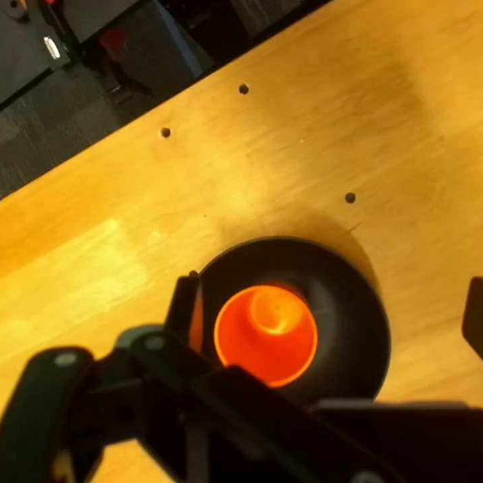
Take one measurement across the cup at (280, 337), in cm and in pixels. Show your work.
True size ≈ 9.1 cm
Edge pixels: (220, 309), (315, 353)
Size in pixels = √((315 - 220)² + (353 - 309)²) = 105 px
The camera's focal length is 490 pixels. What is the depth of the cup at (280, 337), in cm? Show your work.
Depth = focal length · true size / size in pixels = 490 · 9.1 / 105 = 42.5 cm
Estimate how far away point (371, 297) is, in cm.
39.6
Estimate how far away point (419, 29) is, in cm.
40.3
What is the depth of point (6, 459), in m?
0.081
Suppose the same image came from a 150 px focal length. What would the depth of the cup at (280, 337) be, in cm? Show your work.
Depth = focal length · true size / size in pixels = 150 · 9.1 / 105 = 13.0 cm
